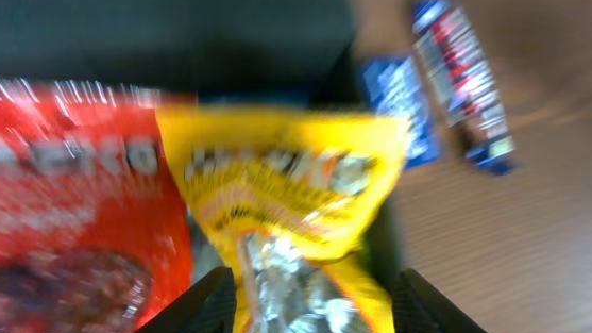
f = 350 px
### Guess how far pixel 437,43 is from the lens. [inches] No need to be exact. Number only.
10

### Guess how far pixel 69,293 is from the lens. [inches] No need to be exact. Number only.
5

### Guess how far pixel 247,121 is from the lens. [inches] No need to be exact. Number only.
6

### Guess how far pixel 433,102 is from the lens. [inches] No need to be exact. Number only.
10

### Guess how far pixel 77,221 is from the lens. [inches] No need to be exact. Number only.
6

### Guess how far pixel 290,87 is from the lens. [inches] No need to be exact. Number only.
8

